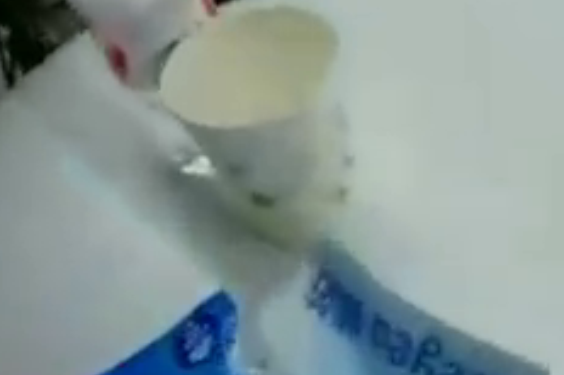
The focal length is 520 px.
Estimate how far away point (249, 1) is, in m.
0.391
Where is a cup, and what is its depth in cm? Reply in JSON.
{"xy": [244, 81], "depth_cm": 18.1}
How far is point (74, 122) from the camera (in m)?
0.355
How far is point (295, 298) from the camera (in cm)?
18.8
